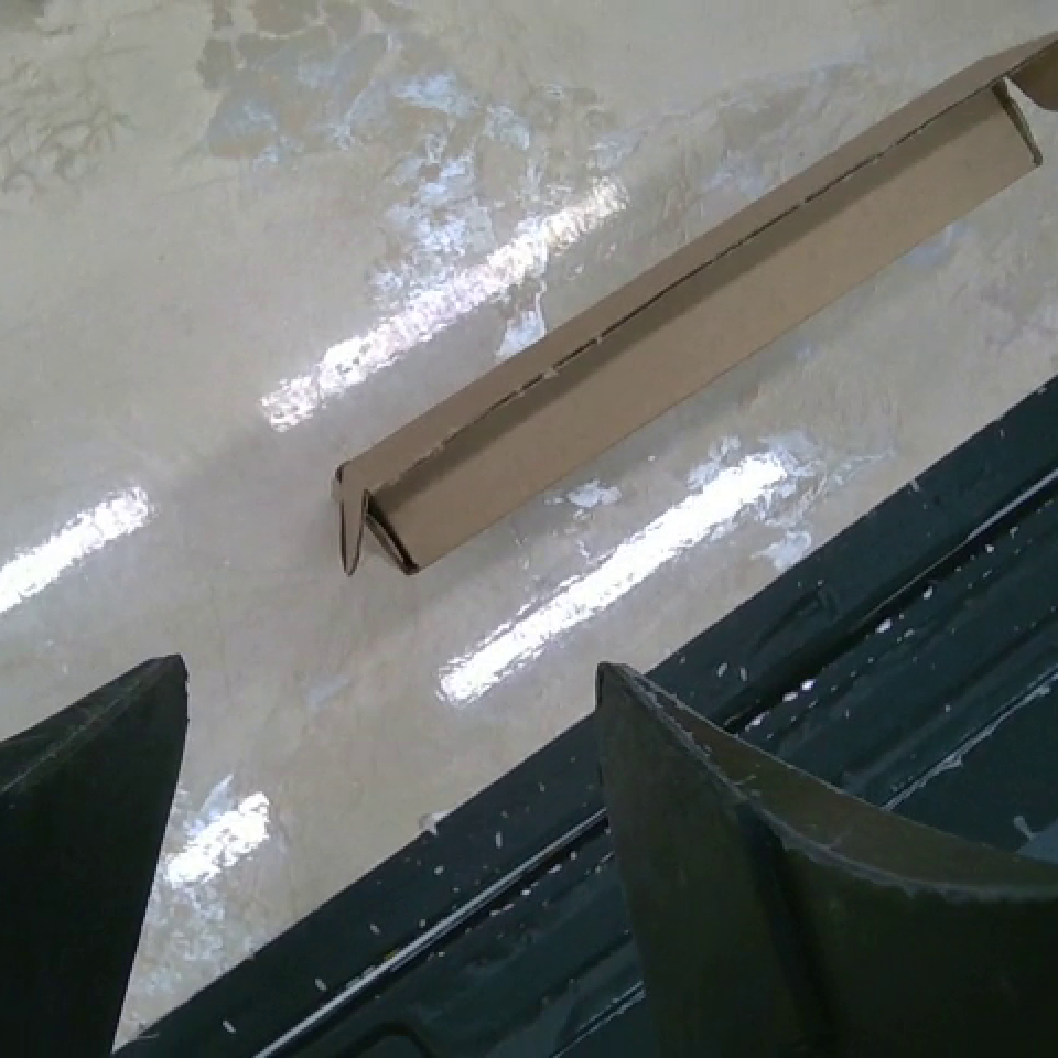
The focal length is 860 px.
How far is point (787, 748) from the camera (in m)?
0.350
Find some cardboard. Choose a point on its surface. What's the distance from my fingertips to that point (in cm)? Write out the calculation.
Where the fingertips would meet: at (387, 678), depth ≈ 14.8 cm
Cardboard: at (653, 342), depth ≈ 20.8 cm
Ahead = object depth - fingertip depth = 20.8 - 14.8 = 6.0 cm
Right of the fingertips ≈ 6.1 cm
Down from the fingertips ≈ -7.1 cm
Straight-line distance = √(ahead² + right² + down²) = √(6.0² + 6.1² + (-7.1)²) = 11.1 cm
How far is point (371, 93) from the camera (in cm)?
33.3
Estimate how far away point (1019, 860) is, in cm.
7.0
